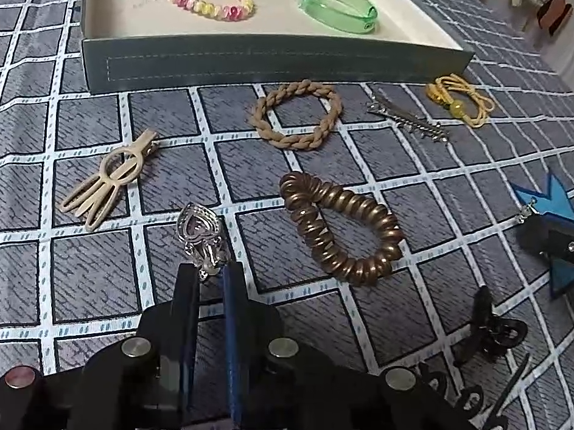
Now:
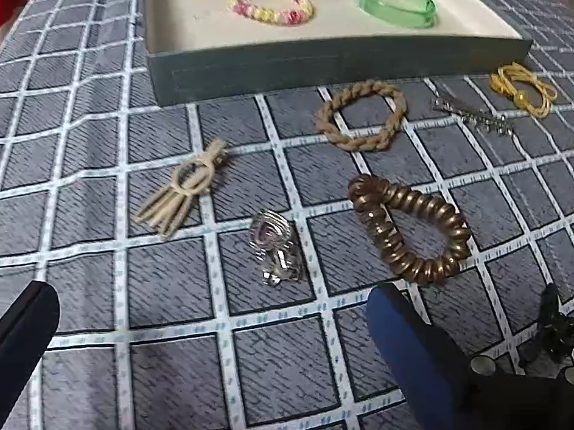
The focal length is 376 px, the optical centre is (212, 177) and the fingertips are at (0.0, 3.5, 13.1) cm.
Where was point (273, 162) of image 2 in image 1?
[203, 156]
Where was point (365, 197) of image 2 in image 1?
[296, 195]
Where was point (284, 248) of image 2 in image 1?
[213, 243]
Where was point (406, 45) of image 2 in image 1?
[344, 49]
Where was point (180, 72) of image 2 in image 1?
[114, 59]
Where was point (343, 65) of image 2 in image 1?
[280, 63]
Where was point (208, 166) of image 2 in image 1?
[137, 157]
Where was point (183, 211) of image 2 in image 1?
[110, 202]
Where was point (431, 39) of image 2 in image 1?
[370, 45]
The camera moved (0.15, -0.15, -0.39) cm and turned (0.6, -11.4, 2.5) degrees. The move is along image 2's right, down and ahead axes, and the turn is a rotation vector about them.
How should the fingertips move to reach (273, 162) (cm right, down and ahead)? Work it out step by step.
Match in image 1: (203, 156)
Lens distortion: small
Corrected for the turn = (203, 156) rotated by (-0.6, 11.4, -2.5) degrees = (278, 158)
Disparity in x = 278 - 273 = 5 px, too small to triangulate
Depth: about 18.0 cm
Right of the camera = (x - centre x) * depth / focal length = (273 - 212) * 18.0 / 376 = 2.9 cm
Down from the camera = (y - centre y) * depth / focal length = (162 - 177) * 18.0 / 376 = -0.7 cm
From the fingertips = (right, down, depth) - fingertips = (2.9, -0.7, 18.0) - (0.0, 3.5, 13.1) = (2.9, -4.2, 4.9) cm
If I closed now, would that point be between the fingertips? no
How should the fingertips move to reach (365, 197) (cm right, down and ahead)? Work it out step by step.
Match in image 1: (296, 195)
Lens distortion: too large to triangulate
Depth: about 14.0 cm
Right of the camera: about 6.1 cm
Down from the camera: about 0.8 cm
From the fingertips = (right, down, depth) - fingertips = (6.1, 0.8, 14.0) - (0.0, 3.5, 13.1) = (6.1, -2.7, 0.9) cm
If I closed now, would that point be between the fingertips? no
